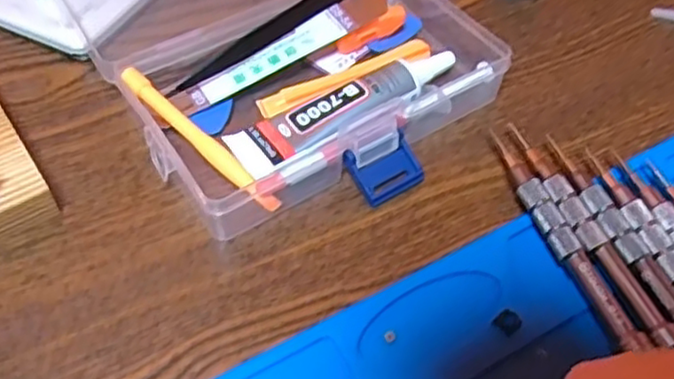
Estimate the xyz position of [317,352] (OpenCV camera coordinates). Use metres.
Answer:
(-0.006, 0.054, 0.230)

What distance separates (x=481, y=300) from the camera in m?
0.245

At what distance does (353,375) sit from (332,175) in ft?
0.280

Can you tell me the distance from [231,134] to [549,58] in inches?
6.04

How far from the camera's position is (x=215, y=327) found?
0.777 feet

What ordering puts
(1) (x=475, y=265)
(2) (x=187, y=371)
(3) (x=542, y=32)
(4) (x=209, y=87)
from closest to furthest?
(2) (x=187, y=371) < (1) (x=475, y=265) < (4) (x=209, y=87) < (3) (x=542, y=32)

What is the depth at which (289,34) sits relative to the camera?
30.9cm

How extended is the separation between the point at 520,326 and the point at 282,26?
0.542 feet

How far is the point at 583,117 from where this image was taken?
304 mm

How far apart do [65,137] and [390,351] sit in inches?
6.25

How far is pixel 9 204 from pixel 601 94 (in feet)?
0.816

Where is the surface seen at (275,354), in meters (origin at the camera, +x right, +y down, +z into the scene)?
(-0.020, 0.055, 0.231)

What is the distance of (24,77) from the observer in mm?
306

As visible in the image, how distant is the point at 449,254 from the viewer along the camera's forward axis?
0.258 meters

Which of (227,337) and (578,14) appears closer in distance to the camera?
(227,337)

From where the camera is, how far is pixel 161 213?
0.265 m

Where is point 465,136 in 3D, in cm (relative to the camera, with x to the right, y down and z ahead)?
(5.4, -2.2, 29.5)

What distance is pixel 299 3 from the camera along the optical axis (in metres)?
0.316

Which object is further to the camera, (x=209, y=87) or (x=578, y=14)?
(x=578, y=14)

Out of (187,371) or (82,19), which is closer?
(187,371)

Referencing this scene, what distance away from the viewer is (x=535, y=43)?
0.332 meters

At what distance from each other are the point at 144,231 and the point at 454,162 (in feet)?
0.413

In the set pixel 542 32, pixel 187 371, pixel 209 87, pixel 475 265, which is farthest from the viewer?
pixel 542 32
